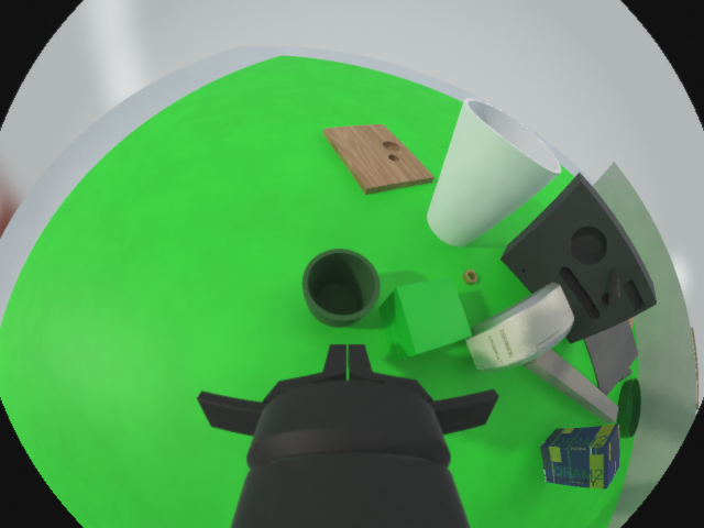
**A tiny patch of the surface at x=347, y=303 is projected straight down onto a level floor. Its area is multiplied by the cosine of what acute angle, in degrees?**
0°

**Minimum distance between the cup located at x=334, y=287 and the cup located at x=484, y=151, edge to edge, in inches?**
3.7 in

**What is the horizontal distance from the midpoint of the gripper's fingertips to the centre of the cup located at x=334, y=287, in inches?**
1.6 in

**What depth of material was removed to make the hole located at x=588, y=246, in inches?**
0.8 in

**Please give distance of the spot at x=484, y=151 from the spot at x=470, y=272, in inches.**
4.5 in

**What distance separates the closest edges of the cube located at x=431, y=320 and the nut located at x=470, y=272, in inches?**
1.9 in

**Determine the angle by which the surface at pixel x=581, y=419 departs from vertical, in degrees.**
90°

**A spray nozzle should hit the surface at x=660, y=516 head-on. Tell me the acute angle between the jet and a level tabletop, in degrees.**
0°

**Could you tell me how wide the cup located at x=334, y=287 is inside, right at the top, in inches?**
1.6 in

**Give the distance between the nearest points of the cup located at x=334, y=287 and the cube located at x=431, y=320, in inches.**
0.4 in

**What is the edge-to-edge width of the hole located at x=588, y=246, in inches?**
1.6 in

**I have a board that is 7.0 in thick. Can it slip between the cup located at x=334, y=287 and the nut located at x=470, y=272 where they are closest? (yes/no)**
No

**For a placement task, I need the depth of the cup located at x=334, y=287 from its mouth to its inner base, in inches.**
1.4 in

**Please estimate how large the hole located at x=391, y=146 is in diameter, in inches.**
1.0 in

